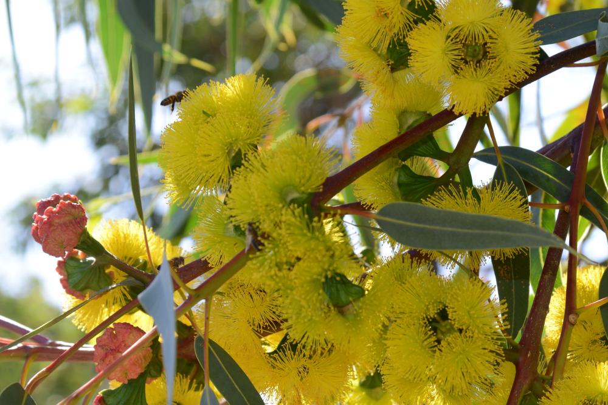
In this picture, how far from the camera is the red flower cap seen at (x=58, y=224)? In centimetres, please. Somewhere near 46.5 cm.
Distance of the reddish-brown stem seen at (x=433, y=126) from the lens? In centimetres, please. Estimated at 44.9 cm.
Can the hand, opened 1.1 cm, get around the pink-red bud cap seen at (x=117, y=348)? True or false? false
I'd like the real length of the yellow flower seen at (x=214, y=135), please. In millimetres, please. That's around 65 mm.
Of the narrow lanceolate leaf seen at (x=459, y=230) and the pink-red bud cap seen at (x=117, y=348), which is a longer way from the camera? The pink-red bud cap is further.
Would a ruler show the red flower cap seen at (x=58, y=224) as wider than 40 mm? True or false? false
